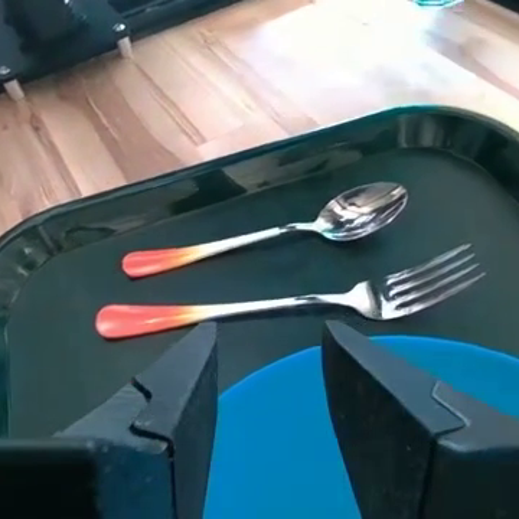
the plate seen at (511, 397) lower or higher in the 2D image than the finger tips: lower
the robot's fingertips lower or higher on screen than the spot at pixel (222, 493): higher
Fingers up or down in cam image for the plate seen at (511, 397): down
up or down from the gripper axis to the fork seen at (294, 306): down
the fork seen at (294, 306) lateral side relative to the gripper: right
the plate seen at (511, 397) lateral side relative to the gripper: right
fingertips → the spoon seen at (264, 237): 17.9 centimetres
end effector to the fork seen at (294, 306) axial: 13.9 centimetres
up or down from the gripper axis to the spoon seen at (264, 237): down
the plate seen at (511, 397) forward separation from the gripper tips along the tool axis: 7.5 centimetres
